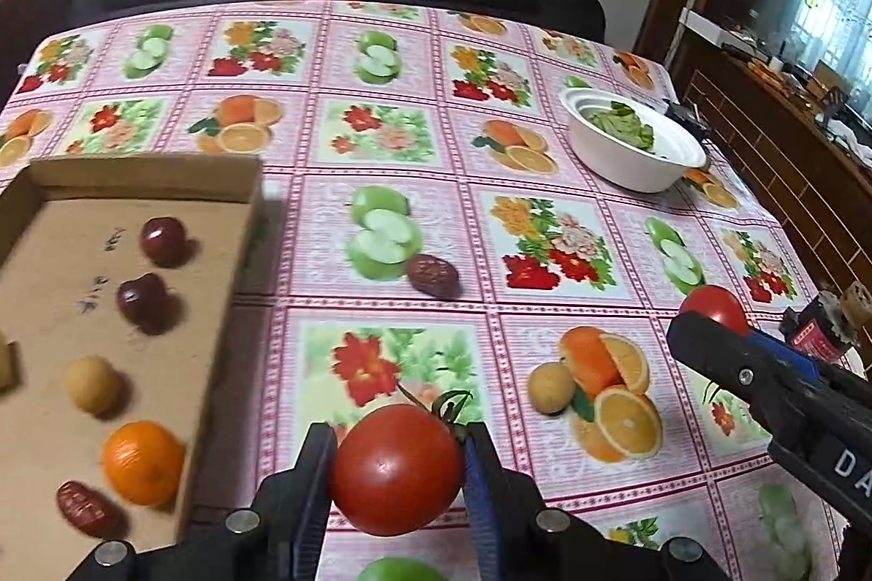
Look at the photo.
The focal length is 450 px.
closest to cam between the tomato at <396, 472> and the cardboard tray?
the tomato
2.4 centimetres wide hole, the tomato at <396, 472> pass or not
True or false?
false
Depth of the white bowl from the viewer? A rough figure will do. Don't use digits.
thirty-two centimetres
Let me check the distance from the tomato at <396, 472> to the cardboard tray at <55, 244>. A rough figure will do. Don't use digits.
twenty-nine centimetres
